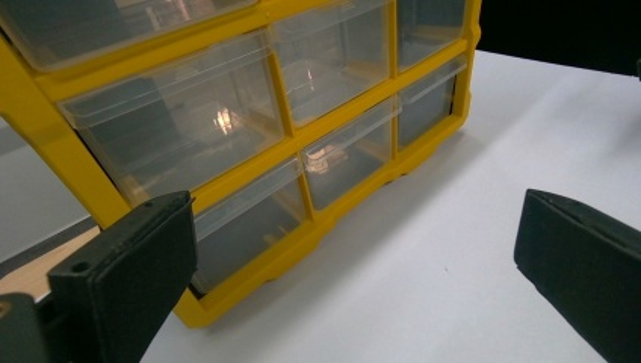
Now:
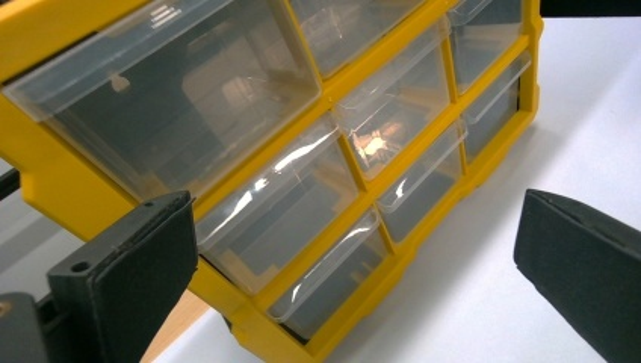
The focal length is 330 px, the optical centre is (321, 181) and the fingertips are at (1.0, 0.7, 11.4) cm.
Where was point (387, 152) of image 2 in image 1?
[321, 108]
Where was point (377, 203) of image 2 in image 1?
[301, 153]
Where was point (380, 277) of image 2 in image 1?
[293, 241]
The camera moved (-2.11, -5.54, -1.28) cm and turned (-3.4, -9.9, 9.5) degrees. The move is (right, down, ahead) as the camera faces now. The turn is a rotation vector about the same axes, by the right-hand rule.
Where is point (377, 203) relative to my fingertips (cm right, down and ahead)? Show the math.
Match in image 1: (301, 153)
Lens distortion: small
Corrected for the turn = (301, 153) rotated by (3.4, 9.9, -9.5) degrees = (352, 132)
Parallax in y = 132 - 203 = -71 px
Pixels from centre = 132 - 181 = -49 px
Depth = (focal length × move down - pixels from centre × move ahead) / parallax = (330 × (-5.54) - (-49) × (-1.28)) / (-71) = (-1828.2 - 62.72) / (-71) = -1890.92 / (-71) = 26.6 cm
Right of the camera = (x - centre x) × depth / focal length = (377 - 321) × 26.6 / 330 = 4.5 cm
Down from the camera = (y - centre y) × depth / focal length = (203 - 181) × 26.6 / 330 = 1.8 cm
Offset = (right, down, depth) - fingertips = (4.5, 1.8, 26.6) - (1.0, 0.7, 11.4) = (3.5, 1.1, 15.2) cm
Between the fingers? no
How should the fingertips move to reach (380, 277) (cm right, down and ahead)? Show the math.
Match in image 1: (293, 241)
Lens distortion: small
Corrected for the turn = (293, 241) rotated by (3.4, 9.9, -9.5) degrees = (359, 220)
Parallax in y = 220 - 277 = -57 px
Pixels from centre = 220 - 181 = 39 px
Depth = (focal length × move down - pixels from centre × move ahead) / parallax = (330 × (-5.54) - 39 × (-1.28)) / (-57) = (-1828.2 - (-49.92)) / (-57) = -1778.28 / (-57) = 31.2 cm
Right of the camera = (x - centre x) × depth / focal length = (380 - 321) × 31.2 / 330 = 5.6 cm
Down from the camera = (y - centre y) × depth / focal length = (277 - 181) × 31.2 / 330 = 9.1 cm
Offset = (right, down, depth) - fingertips = (5.6, 9.1, 31.2) - (1.0, 0.7, 11.4) = (4.6, 8.4, 19.8) cm
Between the fingers? no
